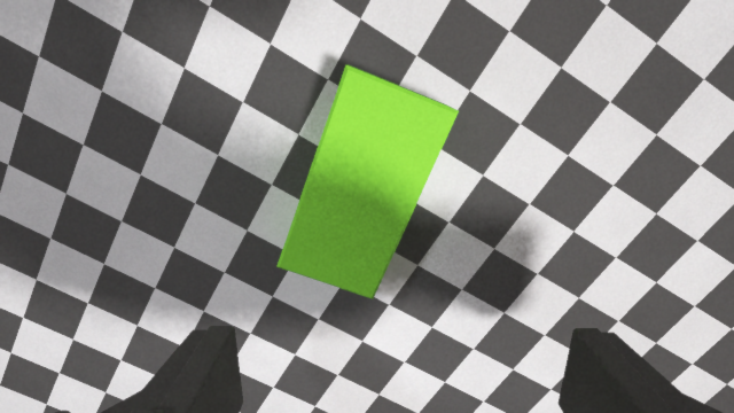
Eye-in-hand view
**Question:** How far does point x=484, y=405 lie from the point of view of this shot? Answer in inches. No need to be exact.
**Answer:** 6 inches.

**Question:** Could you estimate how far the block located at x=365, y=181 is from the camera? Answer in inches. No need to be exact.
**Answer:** 4 inches.

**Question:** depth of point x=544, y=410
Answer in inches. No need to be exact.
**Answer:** 6 inches.

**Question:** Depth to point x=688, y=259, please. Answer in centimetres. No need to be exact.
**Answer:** 13 centimetres.

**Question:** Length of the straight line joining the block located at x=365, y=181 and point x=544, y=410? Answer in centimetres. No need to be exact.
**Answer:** 12 centimetres.

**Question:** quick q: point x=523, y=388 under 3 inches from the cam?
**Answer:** No.

